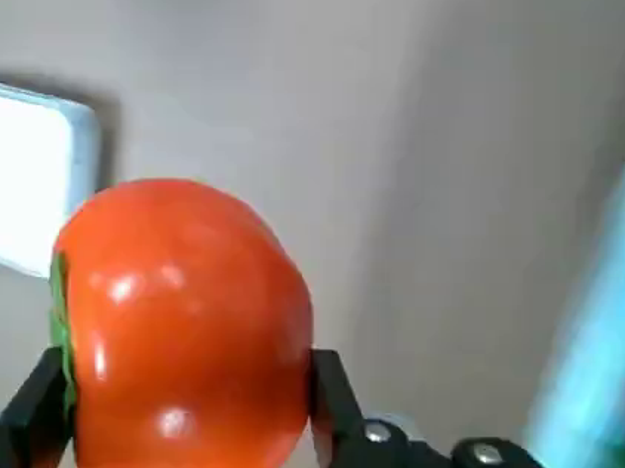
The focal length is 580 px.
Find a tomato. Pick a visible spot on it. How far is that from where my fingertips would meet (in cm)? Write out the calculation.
Where the fingertips would meet: at (195, 367), depth ≈ 15.6 cm
Tomato: at (190, 323), depth ≈ 12.4 cm
Ahead = object depth - fingertip depth = 12.4 - 15.6 = -3.2 cm
Right of the fingertips ≈ 0.1 cm
Down from the fingertips ≈ -2.1 cm
Distance = √(ahead² + right² + down²) = √((-3.2)² + 0.1² + (-2.1)²) = 3.8 cm
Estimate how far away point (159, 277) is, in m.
0.125
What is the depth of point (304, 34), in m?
0.364
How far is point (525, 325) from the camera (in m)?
0.326
